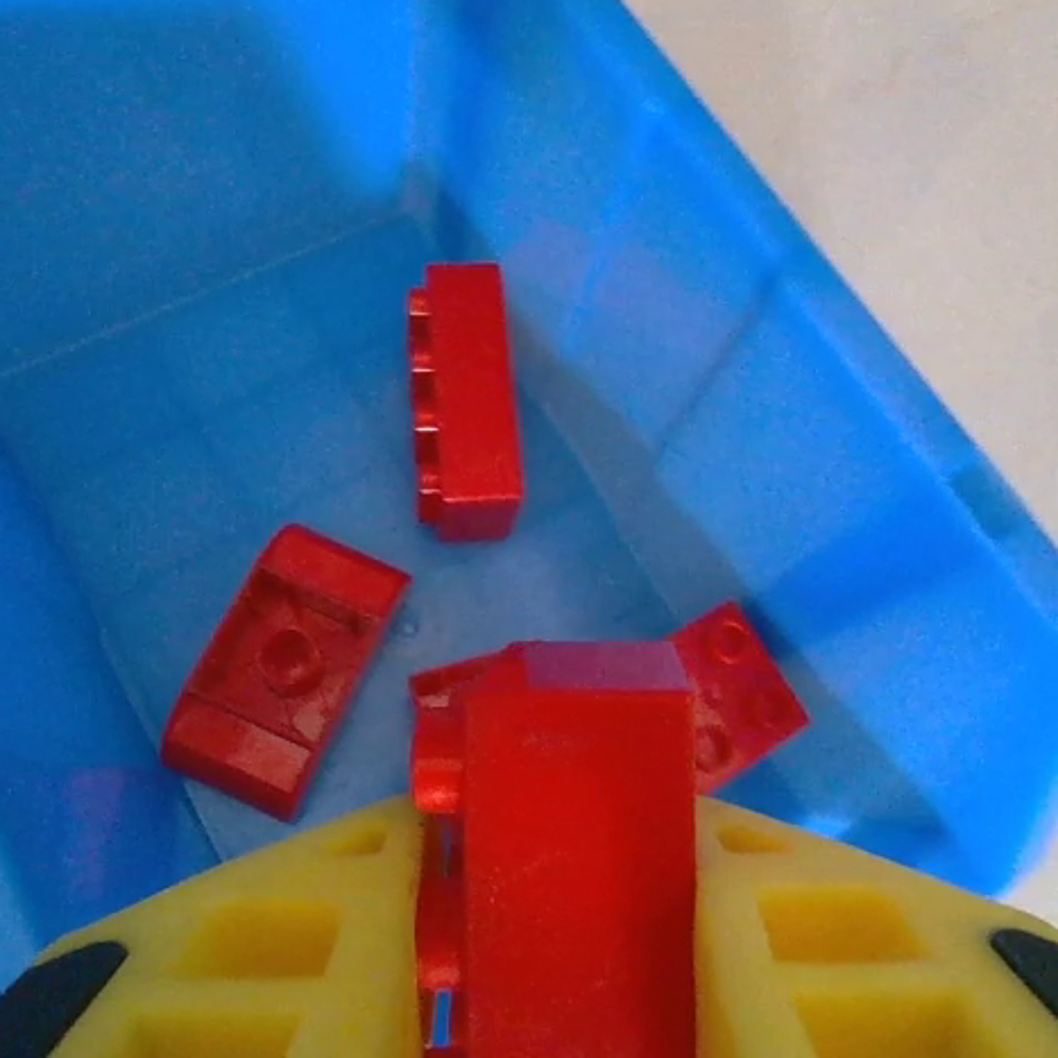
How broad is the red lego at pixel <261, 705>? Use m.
Approximately 0.033m
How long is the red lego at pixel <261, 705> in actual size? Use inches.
Approximately 2.4in
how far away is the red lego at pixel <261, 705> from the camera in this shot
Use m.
Approximately 0.195m
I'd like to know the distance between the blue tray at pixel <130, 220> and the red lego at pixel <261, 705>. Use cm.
Approximately 11.5cm
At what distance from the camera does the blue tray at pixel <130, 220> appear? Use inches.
Approximately 8.0in
